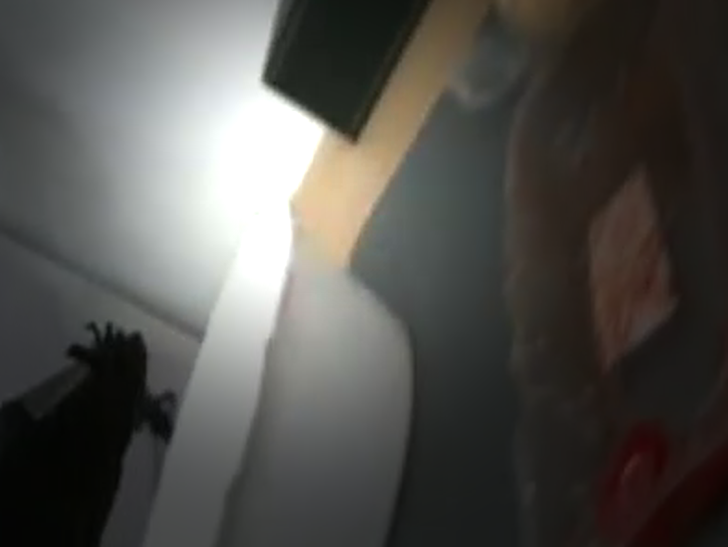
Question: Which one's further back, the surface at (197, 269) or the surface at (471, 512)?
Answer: The surface at (197, 269)

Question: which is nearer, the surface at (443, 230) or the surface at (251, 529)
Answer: The surface at (251, 529)

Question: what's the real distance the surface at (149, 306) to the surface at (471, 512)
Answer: 839 millimeters

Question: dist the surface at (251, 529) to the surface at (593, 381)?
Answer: 178 millimeters

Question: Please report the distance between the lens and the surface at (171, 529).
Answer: 608 millimeters

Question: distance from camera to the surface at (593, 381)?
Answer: 327 millimeters

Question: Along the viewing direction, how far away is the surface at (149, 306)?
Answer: 1179 millimeters

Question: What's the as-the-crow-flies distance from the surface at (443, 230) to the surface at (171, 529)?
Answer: 238 millimeters

